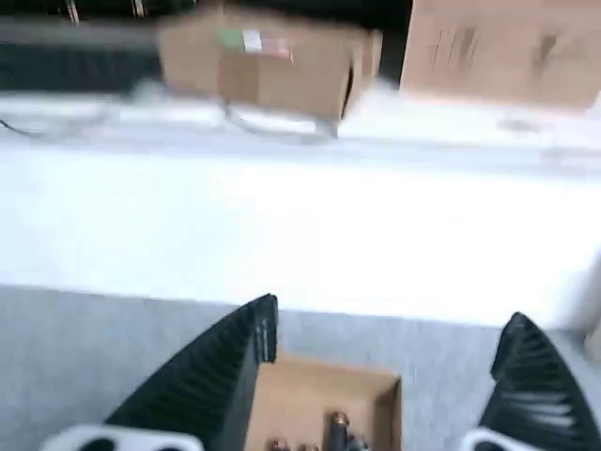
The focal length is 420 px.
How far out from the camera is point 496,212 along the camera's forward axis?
46.6 cm

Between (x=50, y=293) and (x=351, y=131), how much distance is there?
1.500 feet

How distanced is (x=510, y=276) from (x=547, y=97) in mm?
219

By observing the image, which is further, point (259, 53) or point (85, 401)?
point (85, 401)

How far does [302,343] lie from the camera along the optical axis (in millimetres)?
505

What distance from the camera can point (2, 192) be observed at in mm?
488

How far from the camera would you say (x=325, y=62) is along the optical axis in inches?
13.97

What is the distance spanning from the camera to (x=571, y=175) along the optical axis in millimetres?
432

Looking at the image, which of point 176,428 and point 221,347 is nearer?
point 176,428

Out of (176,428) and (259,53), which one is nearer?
(176,428)

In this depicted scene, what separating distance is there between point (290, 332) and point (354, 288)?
0.100 meters

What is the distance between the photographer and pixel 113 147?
0.441 metres

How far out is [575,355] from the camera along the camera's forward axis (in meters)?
0.497

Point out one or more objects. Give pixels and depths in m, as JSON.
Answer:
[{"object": "box", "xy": [300, 384], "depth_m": 0.458}]

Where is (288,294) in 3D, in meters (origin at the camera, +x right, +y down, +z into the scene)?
(-0.031, 0.092, 0.565)

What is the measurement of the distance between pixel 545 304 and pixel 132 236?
1.729 ft

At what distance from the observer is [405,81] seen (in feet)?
1.393

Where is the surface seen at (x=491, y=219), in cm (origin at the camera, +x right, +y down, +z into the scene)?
(20.0, -0.7, 47.2)
